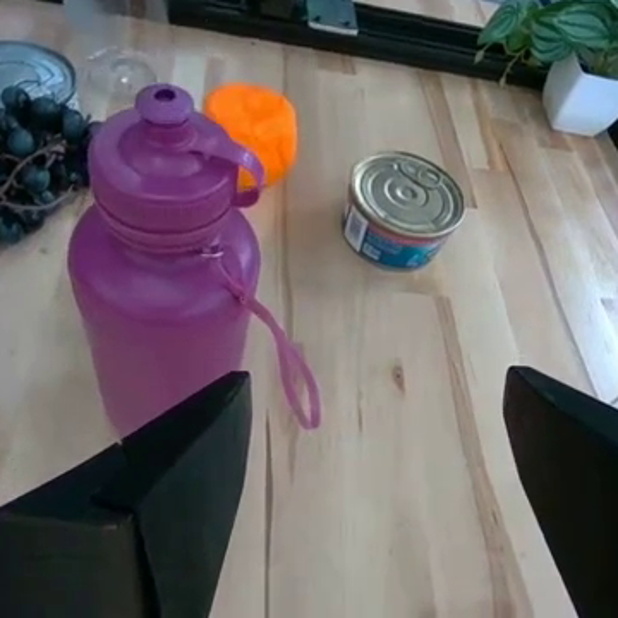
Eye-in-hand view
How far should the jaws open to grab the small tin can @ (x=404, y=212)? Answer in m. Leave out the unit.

0.08

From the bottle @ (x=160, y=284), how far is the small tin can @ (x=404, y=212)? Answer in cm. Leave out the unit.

23

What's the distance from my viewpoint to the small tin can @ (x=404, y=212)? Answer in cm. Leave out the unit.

39

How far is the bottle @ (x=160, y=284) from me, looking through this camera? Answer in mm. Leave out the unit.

195

